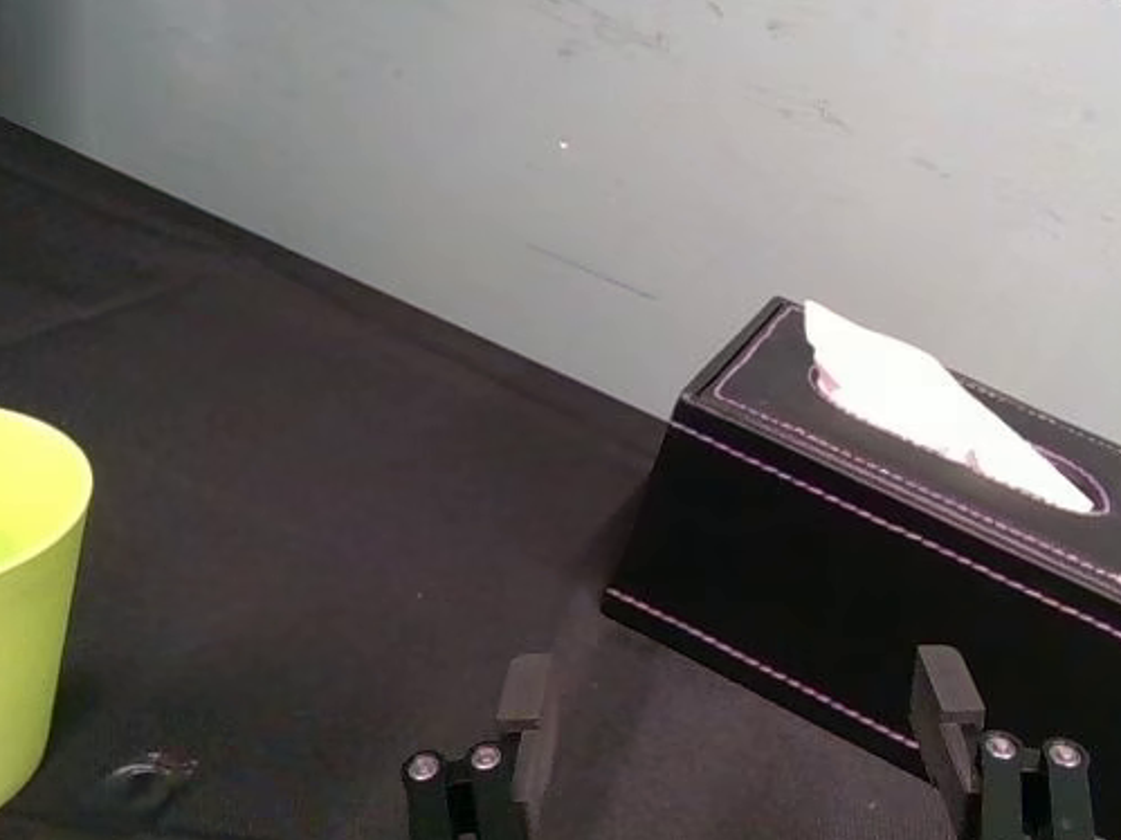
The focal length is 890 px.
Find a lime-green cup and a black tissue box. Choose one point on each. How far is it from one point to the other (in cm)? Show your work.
Lime-green cup: pixel (3, 612), depth: about 16.8 cm
Black tissue box: pixel (976, 603), depth: about 26.8 cm
Offset in the image plane: about 22.1 cm
Depth offset = 26.8 - 16.8 = 10.0 cm
Total distance = sqrt(offset in the image plane^2 + depth offset^2) = sqrt(22.1^2 + 10.0^2) = 24.3 cm
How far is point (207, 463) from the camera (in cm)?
32.3
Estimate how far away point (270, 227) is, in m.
0.815
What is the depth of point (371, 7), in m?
0.703
